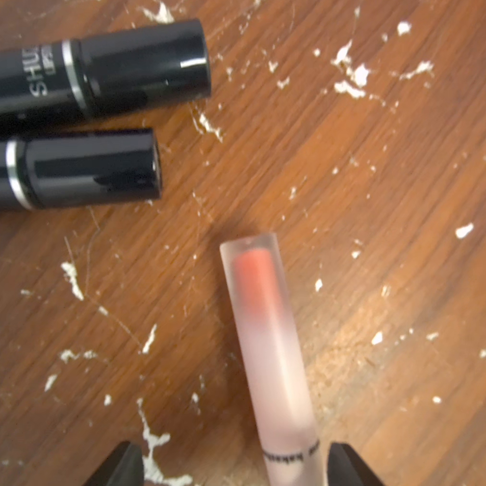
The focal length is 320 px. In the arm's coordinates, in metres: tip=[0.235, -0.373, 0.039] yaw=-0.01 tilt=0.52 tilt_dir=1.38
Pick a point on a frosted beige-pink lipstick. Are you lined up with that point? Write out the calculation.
Frosted beige-pink lipstick: at (274, 367)
Where the gripper would land: (226, 422)
Offset right in the picture ≈ 0.013 m
Offset up in the picture ≈ 0.021 m
Picture right, in the arm's axes = (cos(yaw), sin(yaw)) = (cos(-0.01), sin(-0.01)) = (1.000, -0.010)
Picture up, in the arm's axes = (-sin(yaw), cos(yaw)) = (0.010, 1.000)
Move = offset right · picture right + offset up · picture up = 0.013 · (1.000, -0.010) + 0.021 · (0.010, 1.000) = (0.013, 0.021) m
Goal = tip + move = (0.235, -0.373) + (0.013, 0.021) = (0.248, -0.352) m
Distance to move = √(0.013² + 0.021²) = 0.025 m
Lined up (within 0.02 m)? 0.025 ≥ 0.02, so no
